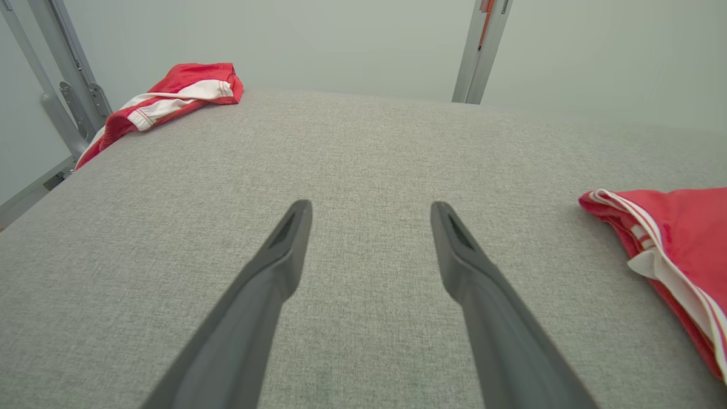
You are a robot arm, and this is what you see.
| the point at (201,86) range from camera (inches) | 15 |
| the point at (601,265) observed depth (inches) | 9 |
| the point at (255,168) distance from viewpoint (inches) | 11 |
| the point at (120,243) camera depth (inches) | 8 |
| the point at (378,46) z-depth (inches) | 27 |
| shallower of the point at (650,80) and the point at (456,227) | point at (456,227) |
